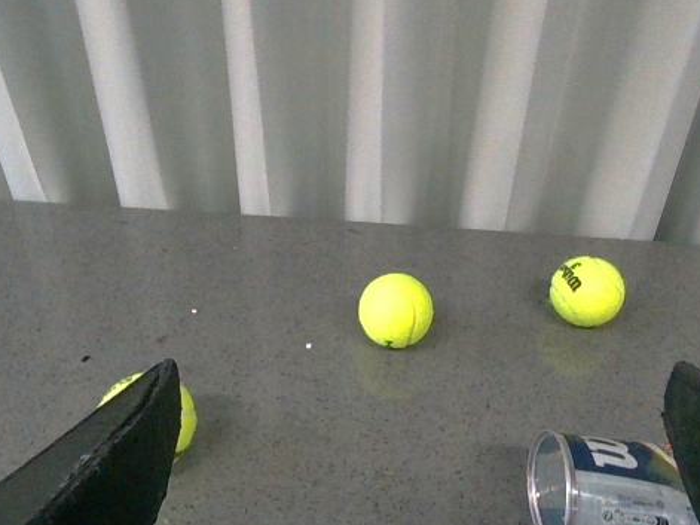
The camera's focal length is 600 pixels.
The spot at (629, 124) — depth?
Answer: around 67 cm
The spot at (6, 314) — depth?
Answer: around 57 cm
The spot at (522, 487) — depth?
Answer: around 42 cm
